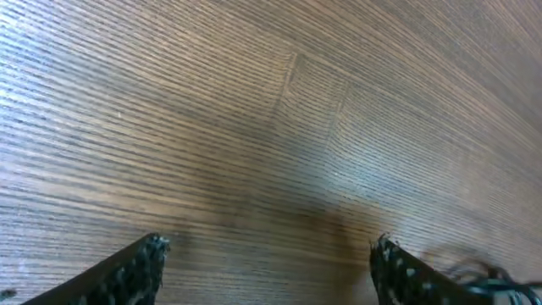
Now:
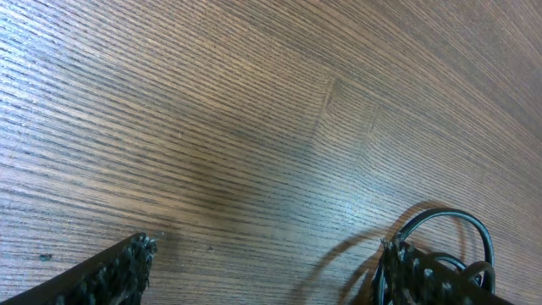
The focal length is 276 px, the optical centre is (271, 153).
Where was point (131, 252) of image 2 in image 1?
on the gripper
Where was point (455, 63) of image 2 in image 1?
[433, 39]
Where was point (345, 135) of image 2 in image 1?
[312, 116]
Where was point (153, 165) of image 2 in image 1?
[89, 147]
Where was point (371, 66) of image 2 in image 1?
[338, 41]
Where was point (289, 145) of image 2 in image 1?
[247, 125]
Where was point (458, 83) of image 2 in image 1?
[437, 60]
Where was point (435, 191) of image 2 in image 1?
[415, 176]
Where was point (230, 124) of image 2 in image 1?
[178, 102]
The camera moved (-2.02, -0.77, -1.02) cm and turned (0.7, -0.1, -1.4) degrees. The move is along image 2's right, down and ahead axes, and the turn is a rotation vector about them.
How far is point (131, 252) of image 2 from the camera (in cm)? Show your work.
Same point in image 1: it moves with the camera, so can't triangulate
Estimated depth ~ 8.4 cm
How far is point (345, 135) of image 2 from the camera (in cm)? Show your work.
Same point in image 1: (312, 116)
Lens distortion: small
Corrected for the turn = (312, 116) rotated by (-0.7, 0.1, 1.4) degrees = (313, 120)
Disparity in x = 313 - 345 = -32 px
Pixels from centre = 313 - 271 = 42 px
Depth = (focal length * move right - pixels from centre * move ahead) / disparity = (276 * (-2.02) - 42 * (-1.02)) / (-32) = (-557.52 - (-42.84)) / (-32) = -514.68 / (-32) = 16.1 cm
